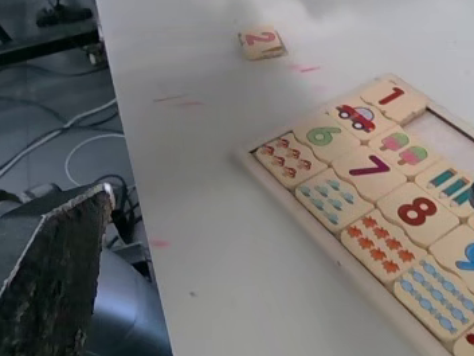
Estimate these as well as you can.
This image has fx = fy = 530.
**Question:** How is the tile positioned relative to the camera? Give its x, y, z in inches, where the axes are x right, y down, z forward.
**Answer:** [3.5, 0.9, 10.6]

